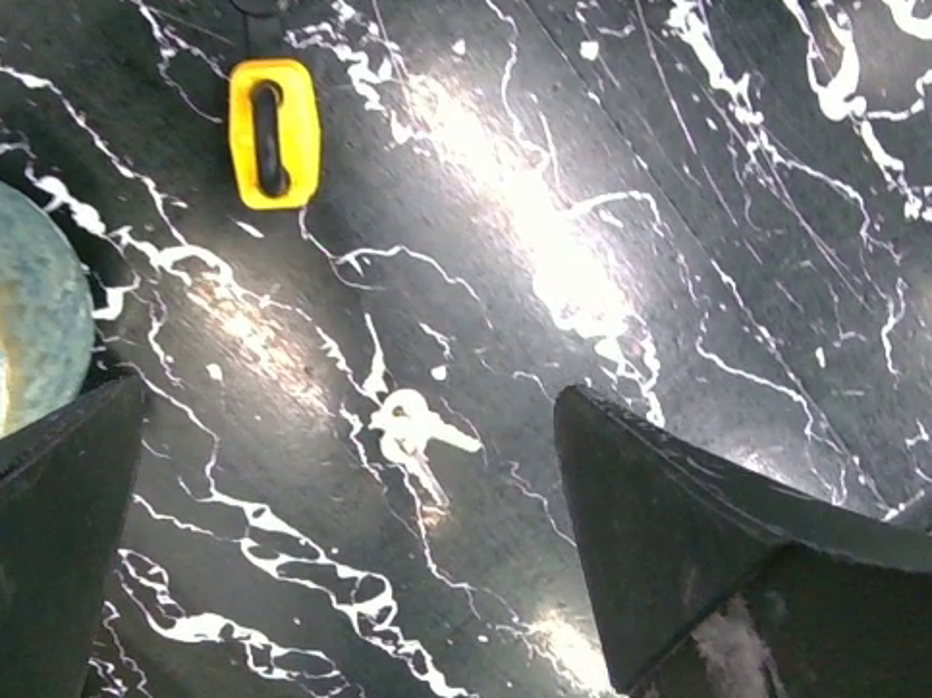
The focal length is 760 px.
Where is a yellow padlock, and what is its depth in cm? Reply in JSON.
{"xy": [273, 110], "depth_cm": 22.6}
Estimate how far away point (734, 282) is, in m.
0.306
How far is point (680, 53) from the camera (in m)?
0.281
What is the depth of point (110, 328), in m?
0.295
